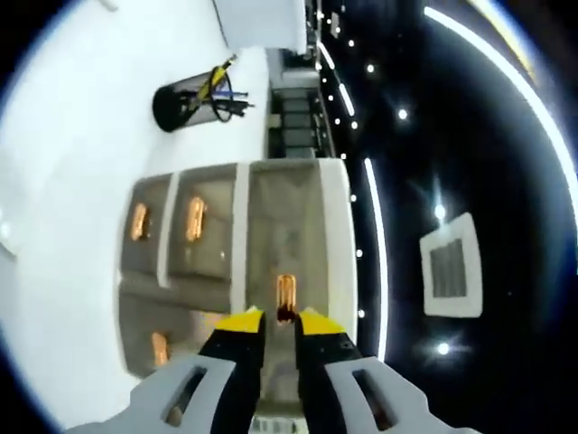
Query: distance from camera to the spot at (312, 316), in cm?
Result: Roughly 10 centimeters.
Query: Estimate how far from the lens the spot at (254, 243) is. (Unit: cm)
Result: 14 centimeters, roughly.
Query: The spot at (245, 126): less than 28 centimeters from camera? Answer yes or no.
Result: no
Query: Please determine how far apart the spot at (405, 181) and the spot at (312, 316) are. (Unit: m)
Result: The distance is about 3.35 meters.
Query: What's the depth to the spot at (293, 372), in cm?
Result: About 11 centimeters.
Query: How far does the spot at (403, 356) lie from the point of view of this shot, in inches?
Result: The depth is 85 inches.
